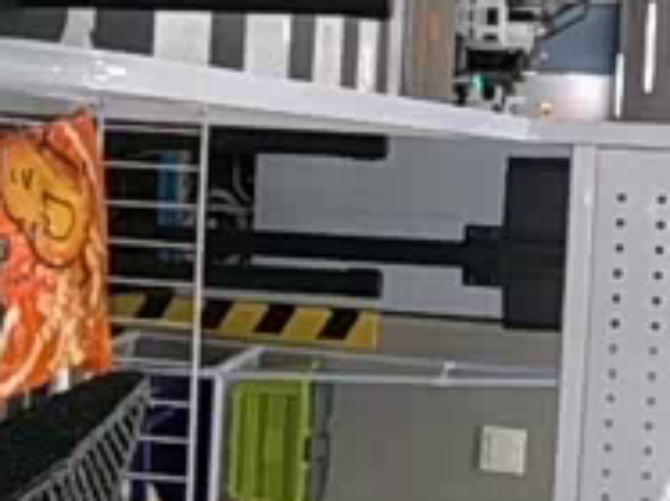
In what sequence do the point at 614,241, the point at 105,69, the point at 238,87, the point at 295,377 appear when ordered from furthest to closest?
the point at 295,377 > the point at 614,241 > the point at 238,87 > the point at 105,69

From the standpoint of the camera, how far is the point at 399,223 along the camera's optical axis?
2278 millimetres

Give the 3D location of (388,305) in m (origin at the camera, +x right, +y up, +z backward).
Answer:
(0.163, -0.158, -2.276)

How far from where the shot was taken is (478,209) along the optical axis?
222.8cm

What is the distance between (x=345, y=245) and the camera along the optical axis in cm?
145.8

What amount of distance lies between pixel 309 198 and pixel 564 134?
1.880m

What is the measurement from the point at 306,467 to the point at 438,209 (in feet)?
2.588

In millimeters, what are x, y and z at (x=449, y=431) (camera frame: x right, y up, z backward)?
(329, -507, -2215)

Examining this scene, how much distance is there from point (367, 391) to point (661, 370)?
1.836 meters

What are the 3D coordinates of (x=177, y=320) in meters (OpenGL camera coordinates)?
(-0.472, -0.209, -2.523)

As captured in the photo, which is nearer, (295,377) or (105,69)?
(105,69)

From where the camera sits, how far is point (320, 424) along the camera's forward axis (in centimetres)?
208.0

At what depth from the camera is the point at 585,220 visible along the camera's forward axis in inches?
18.68

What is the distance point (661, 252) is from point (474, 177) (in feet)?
5.852

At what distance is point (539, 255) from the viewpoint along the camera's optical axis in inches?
53.82

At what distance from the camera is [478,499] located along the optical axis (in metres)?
2.203

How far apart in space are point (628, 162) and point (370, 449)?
1.922 metres

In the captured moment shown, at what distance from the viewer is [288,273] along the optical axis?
1784mm

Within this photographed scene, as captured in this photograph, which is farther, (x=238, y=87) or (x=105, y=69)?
(x=238, y=87)

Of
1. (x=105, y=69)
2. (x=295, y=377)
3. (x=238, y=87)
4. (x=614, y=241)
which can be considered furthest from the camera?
(x=295, y=377)

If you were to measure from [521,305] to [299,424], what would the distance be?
74.2 centimetres

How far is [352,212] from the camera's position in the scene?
2309 millimetres
